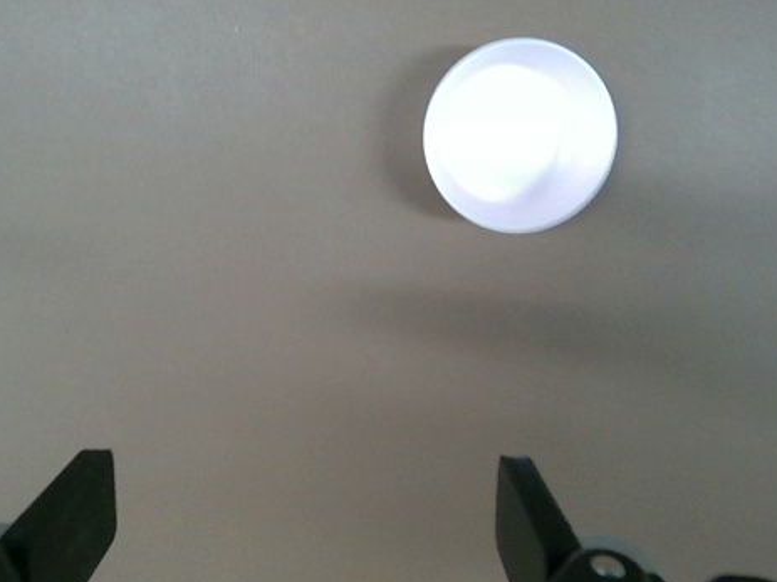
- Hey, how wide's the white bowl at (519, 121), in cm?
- Probably around 12.5 centimetres.
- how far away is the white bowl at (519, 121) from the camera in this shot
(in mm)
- Estimated at 437 millimetres.
